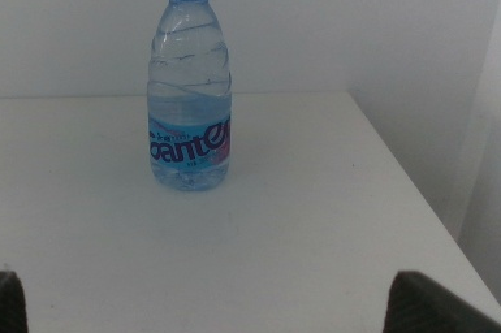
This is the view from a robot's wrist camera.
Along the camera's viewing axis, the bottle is 16.4 inches out.
